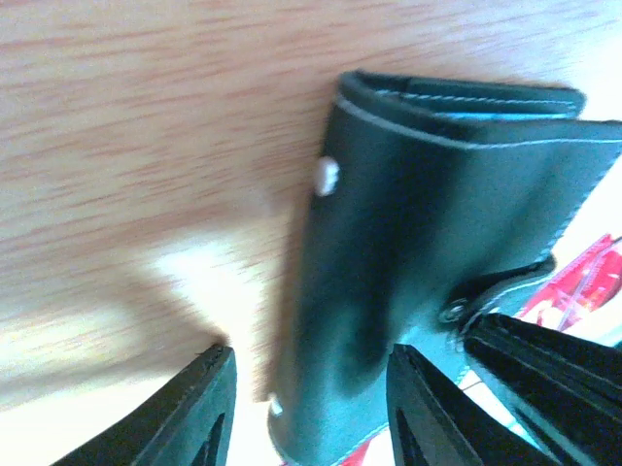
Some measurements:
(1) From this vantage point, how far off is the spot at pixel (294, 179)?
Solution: approximately 72mm
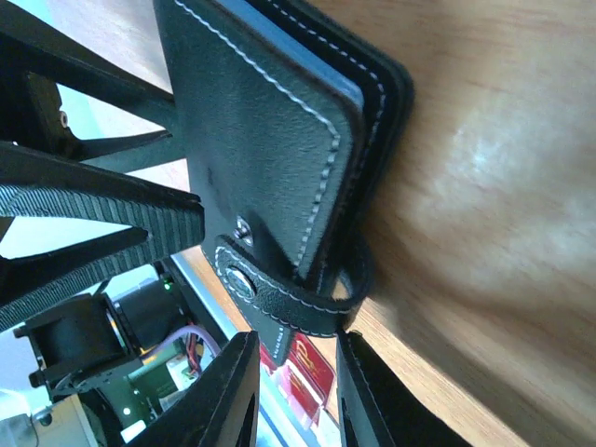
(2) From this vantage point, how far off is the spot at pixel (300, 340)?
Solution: approximately 162mm
